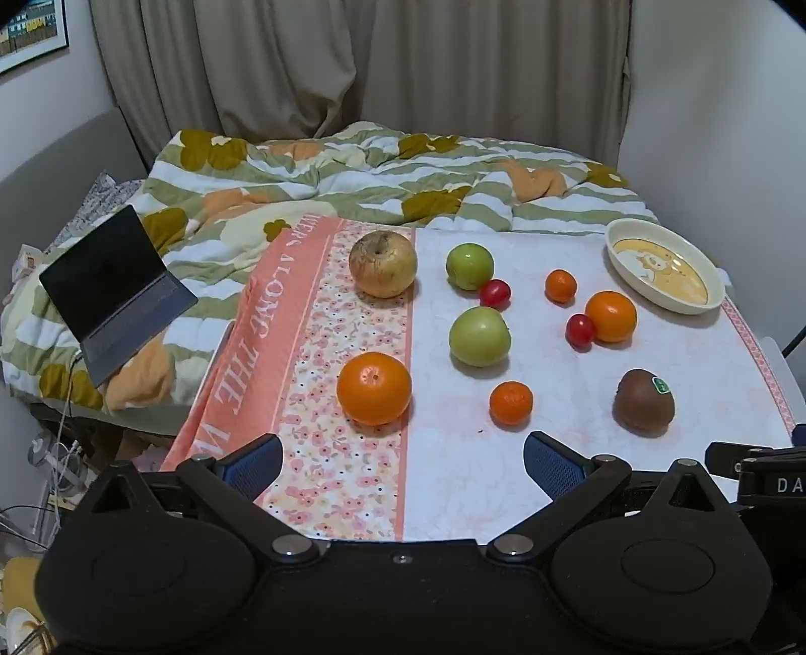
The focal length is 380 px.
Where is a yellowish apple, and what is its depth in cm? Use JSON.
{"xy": [383, 263], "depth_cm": 36.5}
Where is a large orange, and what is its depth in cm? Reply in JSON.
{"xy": [374, 388], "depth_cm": 28.0}
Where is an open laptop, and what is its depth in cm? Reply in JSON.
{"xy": [116, 298], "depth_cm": 69.8}
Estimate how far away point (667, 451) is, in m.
0.274
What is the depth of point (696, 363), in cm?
33.7
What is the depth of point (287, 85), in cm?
112.3
